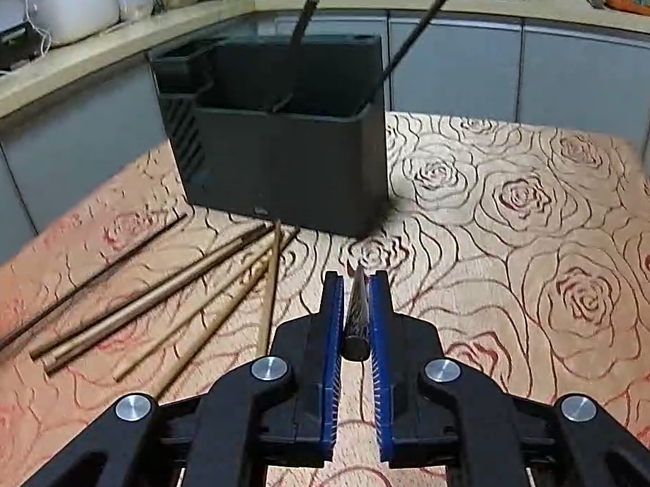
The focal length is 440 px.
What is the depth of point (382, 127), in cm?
38.4
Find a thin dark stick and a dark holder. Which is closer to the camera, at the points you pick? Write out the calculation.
Thin dark stick: at (11, 336), depth ≈ 27.0 cm
Dark holder: at (310, 164), depth ≈ 35.7 cm
Depths: 27.0 < 35.7
Closer: thin dark stick
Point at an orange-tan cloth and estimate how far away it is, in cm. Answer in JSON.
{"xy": [534, 244], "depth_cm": 35.5}
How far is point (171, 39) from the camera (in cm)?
97.6
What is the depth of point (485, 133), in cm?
55.0
